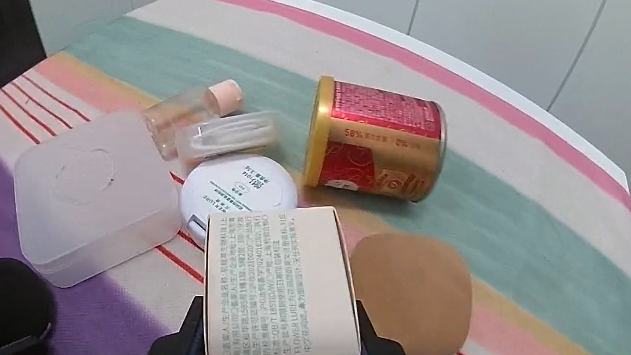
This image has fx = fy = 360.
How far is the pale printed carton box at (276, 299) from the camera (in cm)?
10.3
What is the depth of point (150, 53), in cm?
26.7
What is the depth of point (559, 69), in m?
0.645
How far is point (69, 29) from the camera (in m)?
0.964
